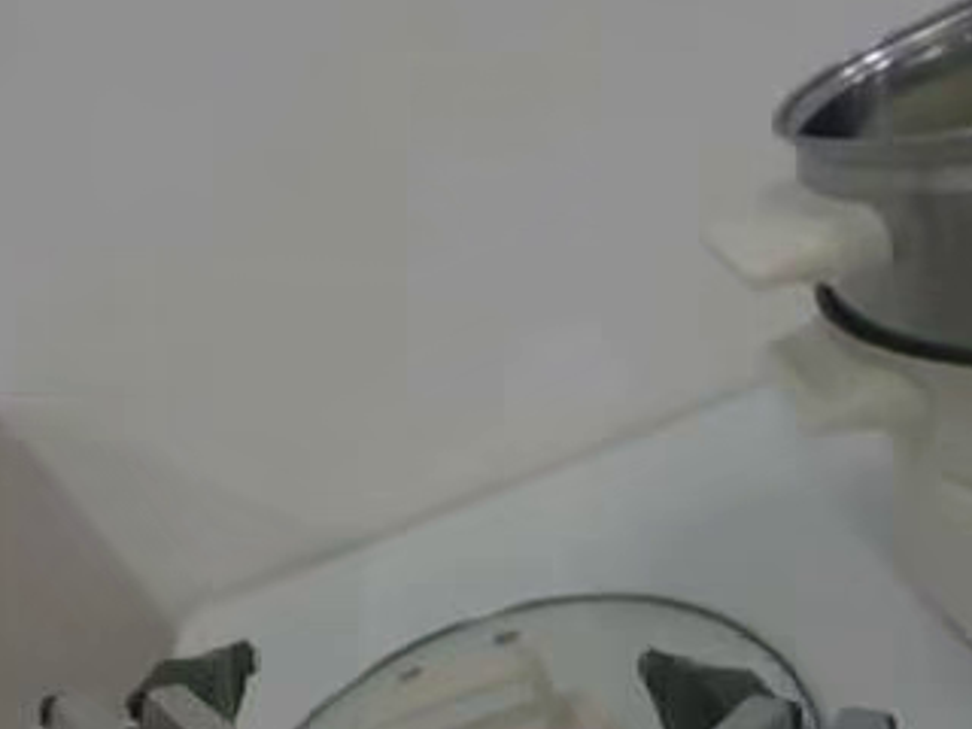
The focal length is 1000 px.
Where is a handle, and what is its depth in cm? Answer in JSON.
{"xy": [809, 238], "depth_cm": 33.2}
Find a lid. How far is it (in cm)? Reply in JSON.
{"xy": [517, 684], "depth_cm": 40.7}
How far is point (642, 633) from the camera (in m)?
0.495
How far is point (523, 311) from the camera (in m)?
0.664
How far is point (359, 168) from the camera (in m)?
0.633
